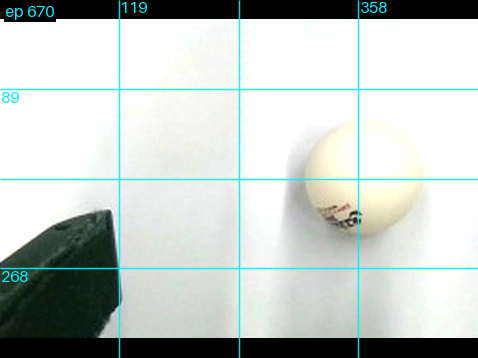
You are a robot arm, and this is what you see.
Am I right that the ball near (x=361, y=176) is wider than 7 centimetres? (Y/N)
N
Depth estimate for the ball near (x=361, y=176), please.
13.0 centimetres
